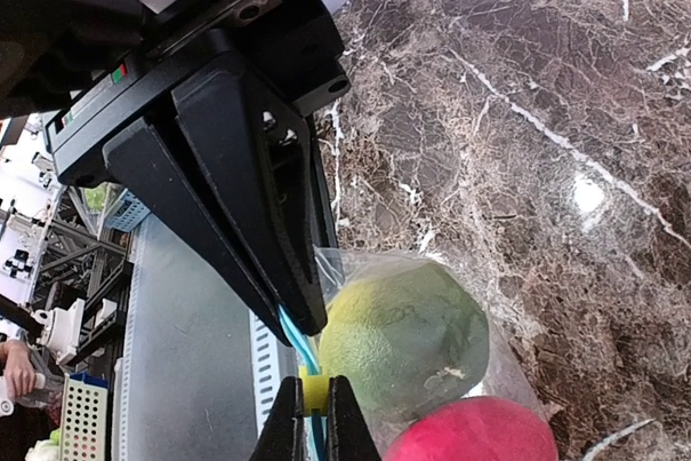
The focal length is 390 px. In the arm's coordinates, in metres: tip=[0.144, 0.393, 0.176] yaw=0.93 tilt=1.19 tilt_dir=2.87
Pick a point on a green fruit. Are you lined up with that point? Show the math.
Green fruit: pixel (406, 333)
Going straight down, the gripper lands at: (422, 399)
Gap right in the image ≈ 0.003 m
Gap up in the image ≈ 0.024 m
Image right, in the arm's axes = (cos(yaw), sin(yaw)) = (cos(0.93), sin(0.93)) = (0.598, 0.802)
Image up, in the arm's axes = (-sin(yaw), cos(yaw)) = (-0.802, 0.598)
Move = gap right × image right + gap up × image up = 0.003 × (0.598, 0.802) + 0.024 × (-0.802, 0.598) = (-0.017, 0.017) m
New position = tip + move = (0.144, 0.393) + (-0.017, 0.017) = (0.127, 0.410) m
Distance to move = √((-0.017)² + 0.017²) = 0.024 m
Lined up (within 0.02 m)? 0.024 ≥ 0.02, so no
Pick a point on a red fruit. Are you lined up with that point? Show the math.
Red fruit: pixel (476, 432)
Going straight down, the gripper lands at: (422, 399)
Gap right in the image ≈ 0.016 m
Gap up in the image ≈ -0.016 m
Image right, in the arm's axes = (cos(yaw), sin(yaw)) = (cos(0.93), sin(0.93)) = (0.598, 0.802)
Image up, in the arm's axes = (-sin(yaw), cos(yaw)) = (-0.802, 0.598)
Move = gap right × image right + gap up × image up = 0.016 × (0.598, 0.802) + (-0.016) × (-0.802, 0.598) = (0.022, 0.003) m
New position = tip + move = (0.144, 0.393) + (0.022, 0.003) = (0.166, 0.396) m
Distance to move = √(0.022² + 0.003²) = 0.022 m
Lined up (within 0.02 m)? 0.022 ≥ 0.02, so no
